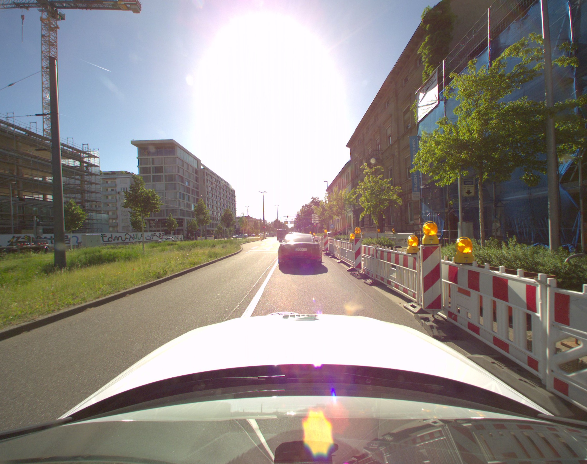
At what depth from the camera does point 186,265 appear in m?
9.19

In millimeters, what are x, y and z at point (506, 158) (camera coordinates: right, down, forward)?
(6062, -2068, 6387)

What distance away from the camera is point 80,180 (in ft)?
152

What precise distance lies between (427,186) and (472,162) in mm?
6666

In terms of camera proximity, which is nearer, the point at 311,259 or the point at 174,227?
the point at 311,259

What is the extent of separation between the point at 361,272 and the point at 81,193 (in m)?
64.5

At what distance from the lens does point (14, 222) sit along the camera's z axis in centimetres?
3598

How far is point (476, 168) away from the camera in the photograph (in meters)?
6.98

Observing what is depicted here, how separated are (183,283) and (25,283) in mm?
4629

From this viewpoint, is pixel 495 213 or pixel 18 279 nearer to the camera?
pixel 18 279

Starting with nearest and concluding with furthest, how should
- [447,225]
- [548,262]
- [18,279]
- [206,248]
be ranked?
[548,262], [18,279], [447,225], [206,248]

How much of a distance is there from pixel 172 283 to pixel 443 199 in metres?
13.1

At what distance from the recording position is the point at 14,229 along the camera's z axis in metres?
35.9

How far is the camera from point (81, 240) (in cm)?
3905

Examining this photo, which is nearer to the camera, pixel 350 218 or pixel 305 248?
pixel 305 248

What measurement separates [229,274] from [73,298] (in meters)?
3.98

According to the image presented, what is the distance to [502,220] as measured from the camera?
10208mm

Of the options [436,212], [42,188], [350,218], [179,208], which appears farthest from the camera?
[179,208]

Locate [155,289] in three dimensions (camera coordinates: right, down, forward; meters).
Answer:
(-3.97, 1.60, 6.11)

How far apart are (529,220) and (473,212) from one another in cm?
229

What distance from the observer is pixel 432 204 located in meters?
12.6

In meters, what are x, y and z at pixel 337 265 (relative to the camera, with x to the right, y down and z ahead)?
(1.76, 1.52, 9.78)

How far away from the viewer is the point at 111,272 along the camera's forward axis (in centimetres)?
738
